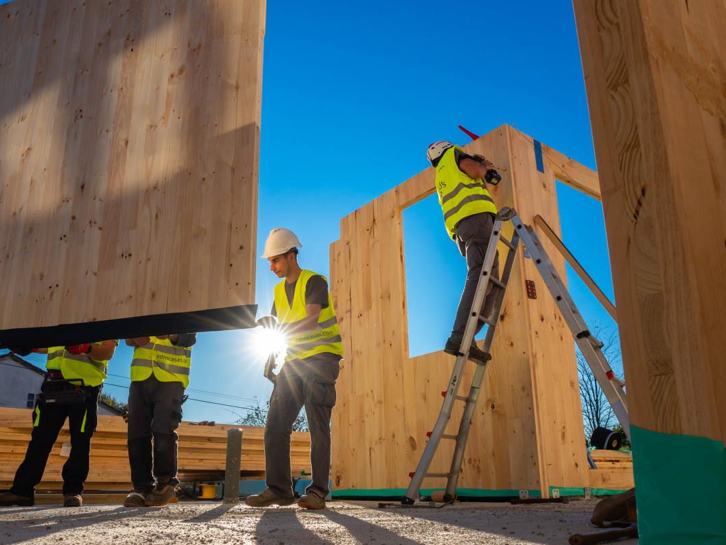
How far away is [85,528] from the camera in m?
2.80

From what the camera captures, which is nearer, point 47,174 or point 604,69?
point 604,69

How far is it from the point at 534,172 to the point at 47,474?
6895 millimetres

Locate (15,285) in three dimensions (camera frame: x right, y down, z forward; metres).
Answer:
(-1.99, 0.08, 3.47)

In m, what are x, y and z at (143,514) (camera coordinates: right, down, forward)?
(-1.31, 1.44, 3.68)

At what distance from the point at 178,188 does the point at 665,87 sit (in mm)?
2403

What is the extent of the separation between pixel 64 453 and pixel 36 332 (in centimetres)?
492

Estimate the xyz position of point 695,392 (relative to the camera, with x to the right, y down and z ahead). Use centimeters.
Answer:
(72, 26, 140)

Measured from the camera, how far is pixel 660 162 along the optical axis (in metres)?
1.53

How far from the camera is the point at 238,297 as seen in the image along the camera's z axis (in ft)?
9.67

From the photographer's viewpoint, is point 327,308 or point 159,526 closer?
point 159,526

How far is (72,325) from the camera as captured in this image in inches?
130

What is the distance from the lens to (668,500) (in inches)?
55.7

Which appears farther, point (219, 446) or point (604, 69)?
point (219, 446)

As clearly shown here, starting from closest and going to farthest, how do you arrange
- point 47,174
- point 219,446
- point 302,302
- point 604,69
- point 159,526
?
point 604,69 → point 159,526 → point 47,174 → point 302,302 → point 219,446

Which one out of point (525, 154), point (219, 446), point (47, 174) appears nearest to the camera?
point (47, 174)

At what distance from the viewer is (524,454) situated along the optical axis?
5.31 metres

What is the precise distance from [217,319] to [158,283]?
1.37 feet

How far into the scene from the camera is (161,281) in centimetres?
316

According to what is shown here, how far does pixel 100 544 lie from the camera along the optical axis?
232 centimetres

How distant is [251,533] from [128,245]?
159cm

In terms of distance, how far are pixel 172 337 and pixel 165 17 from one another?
2336 millimetres

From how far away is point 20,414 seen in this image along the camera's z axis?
8122 millimetres
